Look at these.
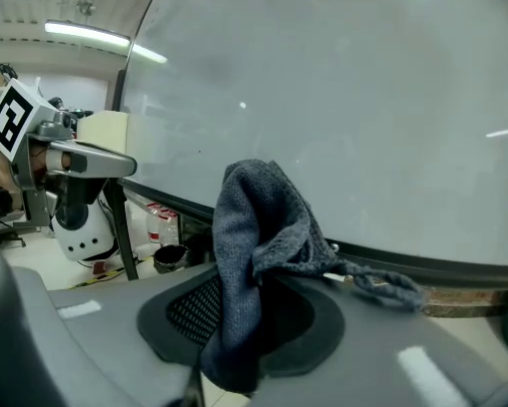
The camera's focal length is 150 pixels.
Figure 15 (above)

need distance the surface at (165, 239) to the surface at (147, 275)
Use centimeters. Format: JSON {"estimate_cm": 28.9}
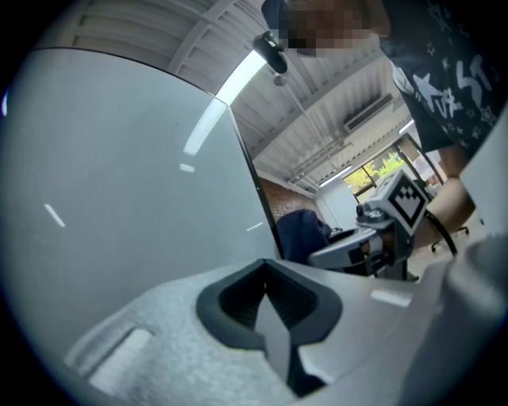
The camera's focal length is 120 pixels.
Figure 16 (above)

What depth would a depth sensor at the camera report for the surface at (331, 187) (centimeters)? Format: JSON {"estimate_cm": 403.3}
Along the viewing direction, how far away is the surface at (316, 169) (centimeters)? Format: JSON {"estimate_cm": 306.2}
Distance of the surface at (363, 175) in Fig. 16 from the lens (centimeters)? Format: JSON {"estimate_cm": 361.4}
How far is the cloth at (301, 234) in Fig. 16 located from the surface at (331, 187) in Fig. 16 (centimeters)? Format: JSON {"estimate_cm": 472.5}
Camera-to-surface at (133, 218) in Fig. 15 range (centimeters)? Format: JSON {"estimate_cm": 118.8}
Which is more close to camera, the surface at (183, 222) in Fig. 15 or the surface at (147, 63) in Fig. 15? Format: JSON {"estimate": "surface at (147, 63) in Fig. 15"}
